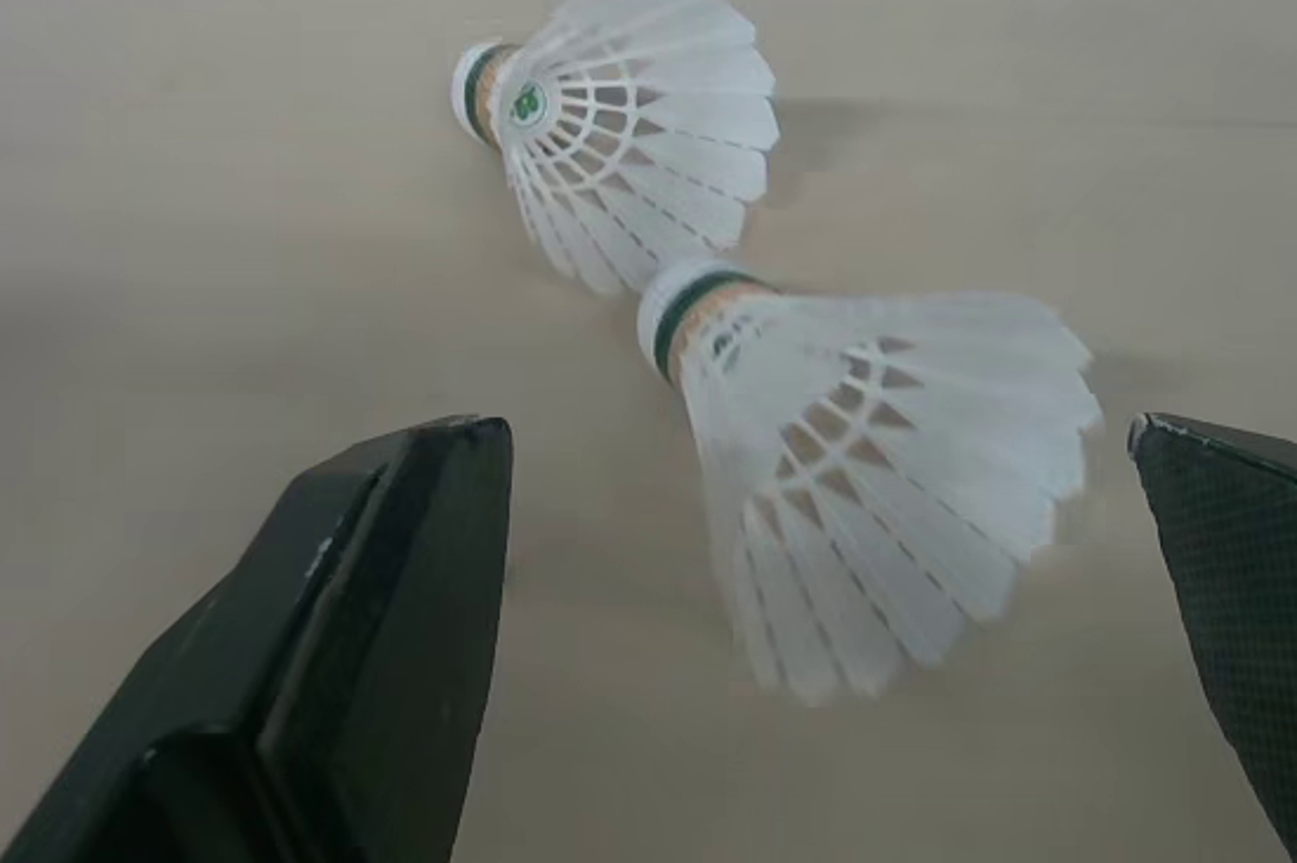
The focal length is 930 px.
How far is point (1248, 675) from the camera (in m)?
0.080
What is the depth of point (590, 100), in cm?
21.2
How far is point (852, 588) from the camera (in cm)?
14.3
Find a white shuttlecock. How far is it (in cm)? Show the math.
Location: (630, 121)
Edges: (515, 190), (764, 66)
Size in the image = √((764 − 515)² + (190 − 66)²) = 278 px
Physical size ≈ 6.5 cm
Depth = focal length × physical size ÷ size in the image = 930 × 6.5 ÷ 278 = 21.7 cm
